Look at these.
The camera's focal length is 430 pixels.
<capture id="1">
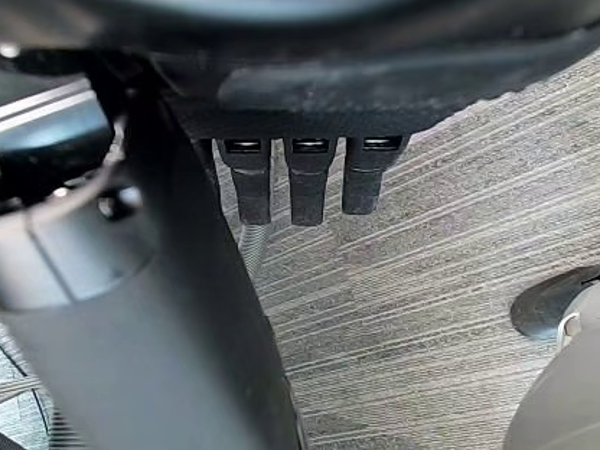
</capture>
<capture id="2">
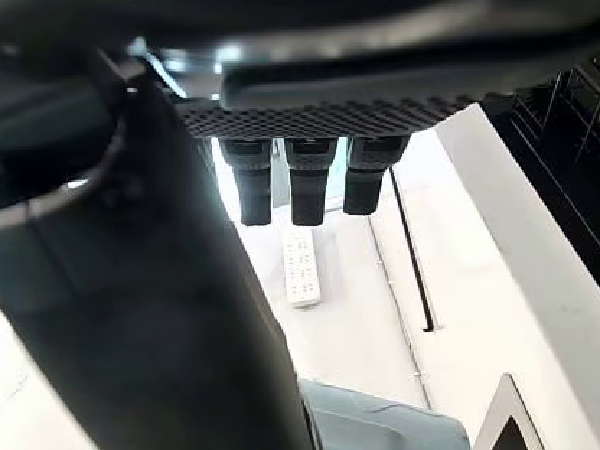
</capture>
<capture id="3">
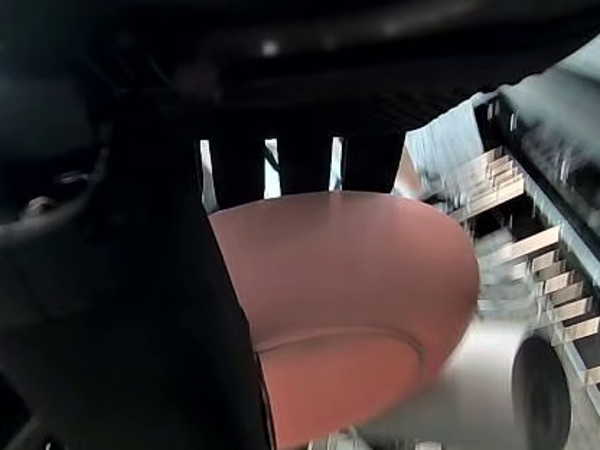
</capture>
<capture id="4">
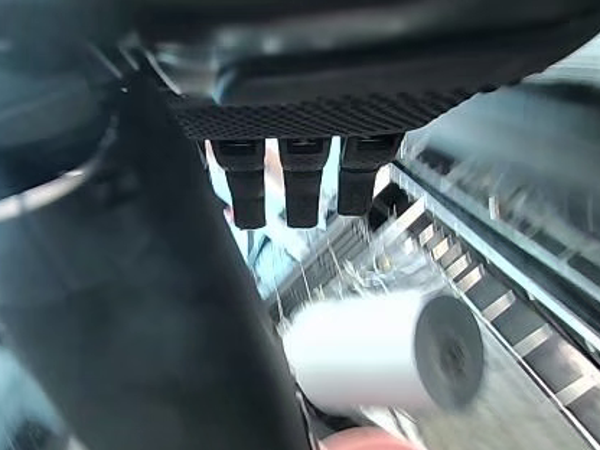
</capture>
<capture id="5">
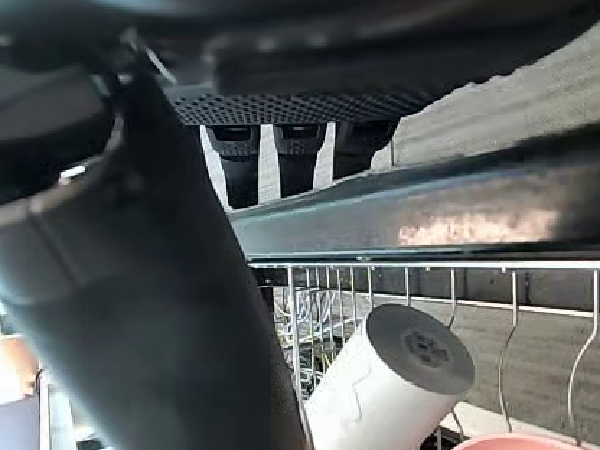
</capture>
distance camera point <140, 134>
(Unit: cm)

5.4 cm

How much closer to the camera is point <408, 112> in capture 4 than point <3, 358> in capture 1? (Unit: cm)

100.3 cm

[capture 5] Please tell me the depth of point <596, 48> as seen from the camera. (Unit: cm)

69.3 cm

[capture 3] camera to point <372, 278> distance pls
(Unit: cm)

12.7 cm

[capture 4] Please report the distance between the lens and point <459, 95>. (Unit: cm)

6.7 cm

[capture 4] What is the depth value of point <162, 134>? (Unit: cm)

5.7 cm

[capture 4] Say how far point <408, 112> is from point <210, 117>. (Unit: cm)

3.3 cm

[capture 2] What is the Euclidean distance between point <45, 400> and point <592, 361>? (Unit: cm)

106.7 cm

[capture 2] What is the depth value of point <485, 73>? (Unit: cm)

5.6 cm

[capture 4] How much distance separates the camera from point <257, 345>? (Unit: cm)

6.7 cm

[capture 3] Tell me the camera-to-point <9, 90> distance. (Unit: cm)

5.1 cm

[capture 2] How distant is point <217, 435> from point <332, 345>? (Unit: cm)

81.6 cm

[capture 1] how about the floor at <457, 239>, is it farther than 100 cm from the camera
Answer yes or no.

no

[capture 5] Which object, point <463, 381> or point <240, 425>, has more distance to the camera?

point <463, 381>

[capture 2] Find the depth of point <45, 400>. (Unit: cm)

93.4 cm

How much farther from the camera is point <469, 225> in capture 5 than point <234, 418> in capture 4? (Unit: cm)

3.0 cm

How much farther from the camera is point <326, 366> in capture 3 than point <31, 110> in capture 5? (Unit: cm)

8.9 cm

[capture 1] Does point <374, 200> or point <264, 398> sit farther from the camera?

point <374, 200>

